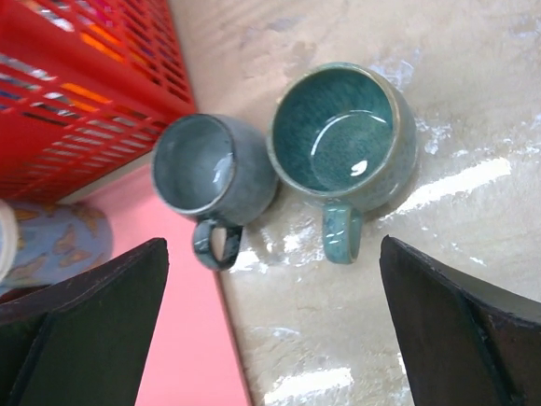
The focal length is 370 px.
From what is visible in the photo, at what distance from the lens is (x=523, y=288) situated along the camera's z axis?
25.9 cm

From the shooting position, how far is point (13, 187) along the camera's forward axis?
37.7 centimetres

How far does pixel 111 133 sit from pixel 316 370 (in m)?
0.277

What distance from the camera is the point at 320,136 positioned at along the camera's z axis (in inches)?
12.70

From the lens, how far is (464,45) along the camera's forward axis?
0.956 ft

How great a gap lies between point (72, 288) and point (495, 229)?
0.282 m

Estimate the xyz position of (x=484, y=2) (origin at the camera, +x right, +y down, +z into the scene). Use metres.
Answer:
(0.172, -0.161, 0.288)

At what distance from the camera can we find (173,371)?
0.370 metres

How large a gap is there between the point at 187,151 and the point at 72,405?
0.254m

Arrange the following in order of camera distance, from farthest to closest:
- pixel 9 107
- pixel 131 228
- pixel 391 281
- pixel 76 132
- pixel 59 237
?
pixel 131 228
pixel 59 237
pixel 76 132
pixel 9 107
pixel 391 281

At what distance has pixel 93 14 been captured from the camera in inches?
10.94

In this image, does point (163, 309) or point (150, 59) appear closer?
point (150, 59)

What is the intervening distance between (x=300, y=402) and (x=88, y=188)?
33.9cm

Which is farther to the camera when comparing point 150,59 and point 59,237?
point 59,237

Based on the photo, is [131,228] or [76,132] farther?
[131,228]

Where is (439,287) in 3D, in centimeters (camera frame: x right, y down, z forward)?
(4.4, 2.2, 9.3)

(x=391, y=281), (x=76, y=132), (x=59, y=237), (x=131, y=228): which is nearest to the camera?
(x=391, y=281)

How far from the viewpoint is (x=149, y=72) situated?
12.24 inches

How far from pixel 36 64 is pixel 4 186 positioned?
209 millimetres

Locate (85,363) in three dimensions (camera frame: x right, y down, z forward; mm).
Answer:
(-44, 38, 86)

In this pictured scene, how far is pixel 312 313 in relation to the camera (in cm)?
32.1

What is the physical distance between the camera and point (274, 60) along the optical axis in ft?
1.186

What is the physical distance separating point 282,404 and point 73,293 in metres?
0.288
